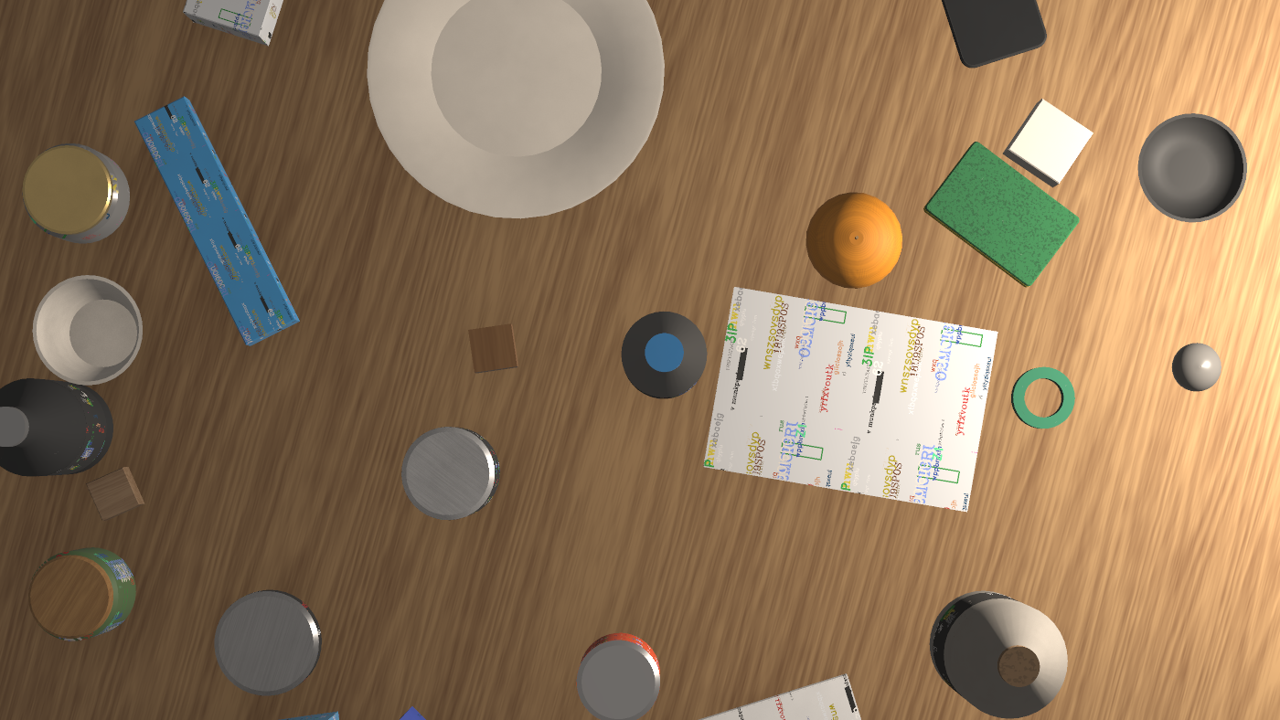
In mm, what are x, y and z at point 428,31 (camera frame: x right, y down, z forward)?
(-174, -270, 3141)

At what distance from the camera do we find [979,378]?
3118 millimetres

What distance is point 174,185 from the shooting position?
10.198 feet

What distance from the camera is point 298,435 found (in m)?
3.14

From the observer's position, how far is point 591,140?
3137 millimetres

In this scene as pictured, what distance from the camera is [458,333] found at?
3143 mm

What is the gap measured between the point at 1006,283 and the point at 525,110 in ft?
1.38

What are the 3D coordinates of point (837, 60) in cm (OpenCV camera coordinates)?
(16.3, -24.6, 314.6)

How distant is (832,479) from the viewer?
3117 millimetres

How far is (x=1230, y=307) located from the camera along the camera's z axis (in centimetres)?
314.1

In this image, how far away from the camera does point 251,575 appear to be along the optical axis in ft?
10.30

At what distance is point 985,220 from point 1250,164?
22.7 cm

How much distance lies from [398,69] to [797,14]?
1.086 ft

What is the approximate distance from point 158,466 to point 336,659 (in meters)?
0.21
